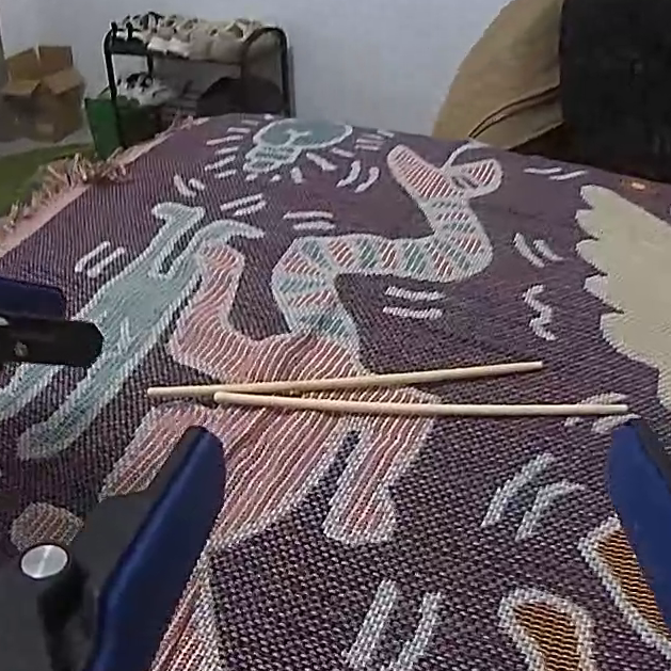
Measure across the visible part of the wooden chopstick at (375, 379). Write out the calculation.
Real size ~ 19.5 cm
Edge pixels: (147, 395), (542, 368)
Apparent size = sqrt((542 - 147)**2 + (395 - 368)**2) = 396 px
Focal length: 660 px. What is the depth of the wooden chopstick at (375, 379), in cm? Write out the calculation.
Depth = focal length * real size / apparent size = 660 * 19.5 / 396 = 32.5 cm
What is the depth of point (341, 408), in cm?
29.0
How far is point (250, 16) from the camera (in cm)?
192.9
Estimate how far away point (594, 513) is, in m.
0.246
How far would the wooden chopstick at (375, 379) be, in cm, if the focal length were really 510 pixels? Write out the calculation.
Depth = focal length * real size / apparent size = 510 * 19.5 / 396 = 25.1 cm
